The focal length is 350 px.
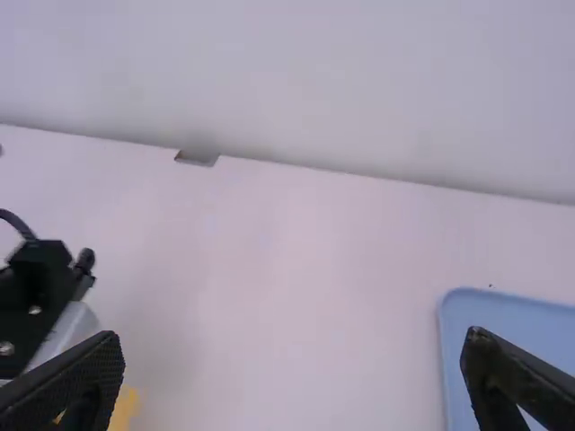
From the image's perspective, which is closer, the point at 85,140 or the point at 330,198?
the point at 330,198

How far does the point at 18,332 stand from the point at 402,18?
0.441m

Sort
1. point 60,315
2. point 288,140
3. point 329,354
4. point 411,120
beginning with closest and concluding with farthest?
point 60,315, point 329,354, point 411,120, point 288,140

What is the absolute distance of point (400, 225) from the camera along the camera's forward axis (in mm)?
454

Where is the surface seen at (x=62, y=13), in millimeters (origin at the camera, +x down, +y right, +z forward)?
(-280, -306, 472)

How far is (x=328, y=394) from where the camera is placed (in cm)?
31.1

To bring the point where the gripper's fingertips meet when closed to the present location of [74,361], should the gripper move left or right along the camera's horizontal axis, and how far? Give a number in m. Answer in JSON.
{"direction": "left", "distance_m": 0.047}

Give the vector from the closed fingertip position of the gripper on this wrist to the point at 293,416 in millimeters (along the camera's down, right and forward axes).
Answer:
(133, 3, 204)

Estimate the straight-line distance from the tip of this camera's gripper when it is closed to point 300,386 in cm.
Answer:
24.9

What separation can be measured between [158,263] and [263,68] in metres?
0.285

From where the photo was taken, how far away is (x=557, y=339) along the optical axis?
1.130 feet

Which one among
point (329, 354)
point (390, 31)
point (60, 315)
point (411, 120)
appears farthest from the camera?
point (411, 120)

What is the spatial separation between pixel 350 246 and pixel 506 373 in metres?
0.355

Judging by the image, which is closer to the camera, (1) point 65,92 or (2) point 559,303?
(2) point 559,303

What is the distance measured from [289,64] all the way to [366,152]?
0.545ft

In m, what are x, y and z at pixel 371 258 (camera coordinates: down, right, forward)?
(0.046, 0.098, 0.417)

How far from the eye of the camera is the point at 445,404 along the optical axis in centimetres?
30.6

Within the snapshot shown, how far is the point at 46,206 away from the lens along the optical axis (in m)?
0.470

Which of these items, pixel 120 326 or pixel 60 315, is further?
pixel 120 326

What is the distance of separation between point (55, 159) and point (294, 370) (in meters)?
0.486

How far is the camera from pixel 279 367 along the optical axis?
32.7 cm

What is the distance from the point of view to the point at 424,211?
1.549 feet

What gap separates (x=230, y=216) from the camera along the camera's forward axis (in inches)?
18.14

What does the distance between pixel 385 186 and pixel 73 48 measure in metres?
0.496

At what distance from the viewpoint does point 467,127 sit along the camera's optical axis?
461 millimetres

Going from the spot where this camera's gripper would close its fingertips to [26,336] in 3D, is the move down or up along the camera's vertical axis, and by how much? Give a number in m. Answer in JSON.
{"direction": "down", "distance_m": 0.021}

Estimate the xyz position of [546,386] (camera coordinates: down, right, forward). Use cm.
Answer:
(3.1, 4.7, 6.4)
